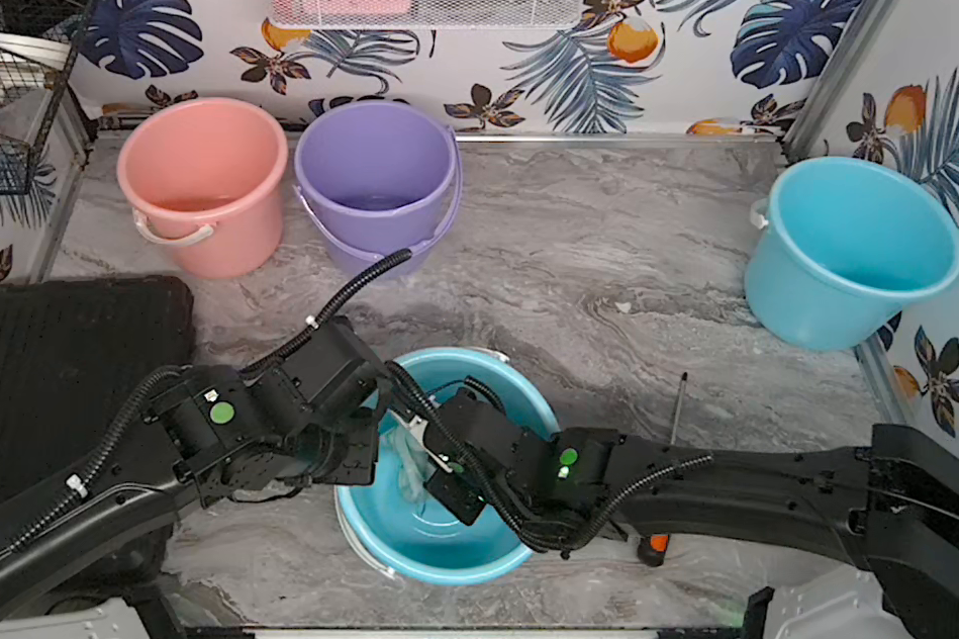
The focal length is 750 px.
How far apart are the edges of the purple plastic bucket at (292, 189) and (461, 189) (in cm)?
21.2
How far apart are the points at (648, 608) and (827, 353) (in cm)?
42.9
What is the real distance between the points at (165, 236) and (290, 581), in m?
0.445
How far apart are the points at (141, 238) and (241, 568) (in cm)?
41.8
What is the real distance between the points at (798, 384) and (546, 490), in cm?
53.0
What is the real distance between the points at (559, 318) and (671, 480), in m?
0.498
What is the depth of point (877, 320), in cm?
95.1
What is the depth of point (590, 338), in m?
1.011
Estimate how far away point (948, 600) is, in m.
0.419
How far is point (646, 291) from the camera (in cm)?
106.0
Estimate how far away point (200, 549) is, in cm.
84.3
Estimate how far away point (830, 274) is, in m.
0.854
